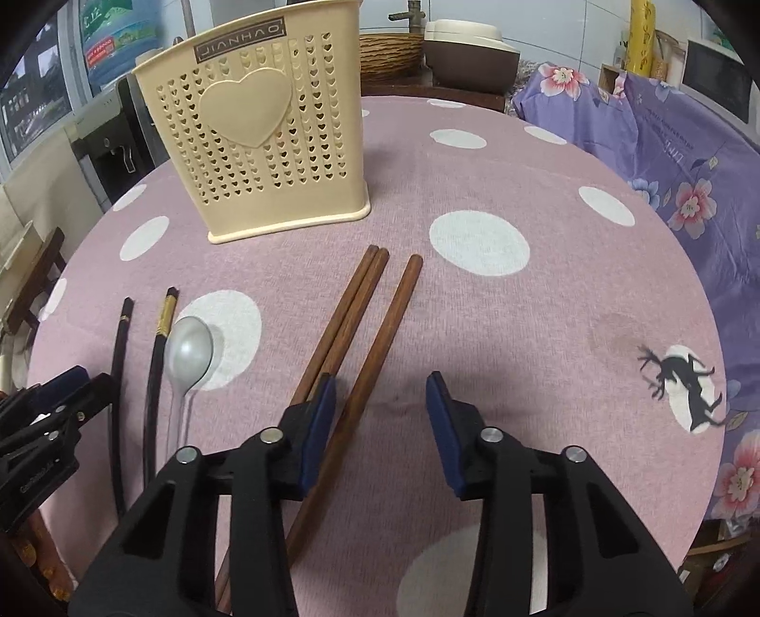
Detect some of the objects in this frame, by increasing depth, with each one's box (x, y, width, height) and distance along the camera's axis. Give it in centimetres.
- brown wooden chopstick: [286, 255, 137, 310], 9.5 cm
- gray spoon: [164, 316, 49, 144], 12.9 cm
- beige plastic basket: [134, 0, 236, 243], 13.2 cm
- brown wooden chopstick: [215, 245, 174, 368], 13.8 cm
- black chopstick: [142, 287, 37, 200], 15.0 cm

